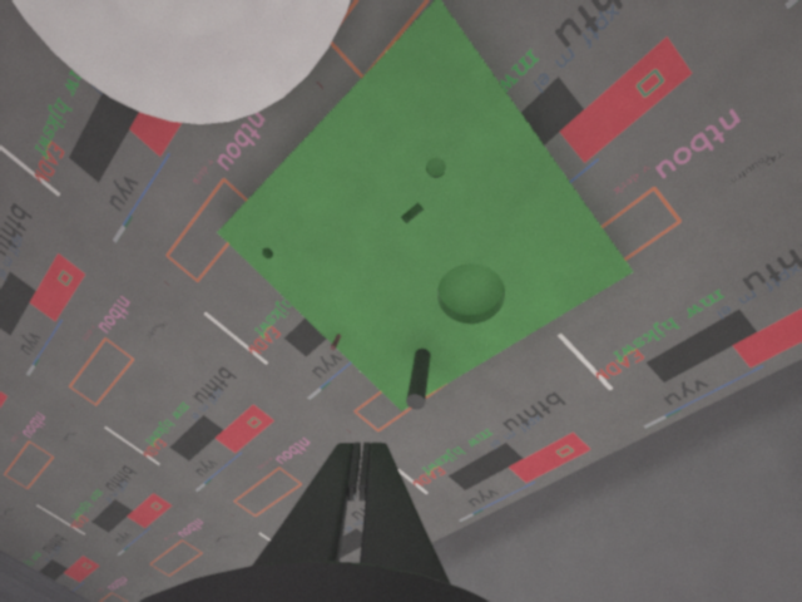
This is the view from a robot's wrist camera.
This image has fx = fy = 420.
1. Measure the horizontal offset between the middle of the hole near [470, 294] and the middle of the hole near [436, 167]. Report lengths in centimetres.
9.3
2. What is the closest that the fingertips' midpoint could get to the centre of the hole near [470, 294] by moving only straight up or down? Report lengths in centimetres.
5.4
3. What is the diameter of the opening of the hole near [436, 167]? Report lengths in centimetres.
1.3
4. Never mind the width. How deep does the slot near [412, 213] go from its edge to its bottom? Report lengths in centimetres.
1.2
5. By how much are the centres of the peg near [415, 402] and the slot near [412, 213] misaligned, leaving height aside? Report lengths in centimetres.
11.5
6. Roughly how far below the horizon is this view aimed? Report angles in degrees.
62
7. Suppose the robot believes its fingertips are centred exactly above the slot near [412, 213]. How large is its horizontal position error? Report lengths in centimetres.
2.1
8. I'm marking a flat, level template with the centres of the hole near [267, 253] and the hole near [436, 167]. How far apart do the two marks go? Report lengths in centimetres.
13.8
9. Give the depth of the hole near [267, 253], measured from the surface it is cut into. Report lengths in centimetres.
1.0
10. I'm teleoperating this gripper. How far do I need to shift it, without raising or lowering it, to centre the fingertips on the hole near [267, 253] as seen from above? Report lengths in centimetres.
11.4
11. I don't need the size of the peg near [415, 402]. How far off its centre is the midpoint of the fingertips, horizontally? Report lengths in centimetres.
9.4
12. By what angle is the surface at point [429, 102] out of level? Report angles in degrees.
0
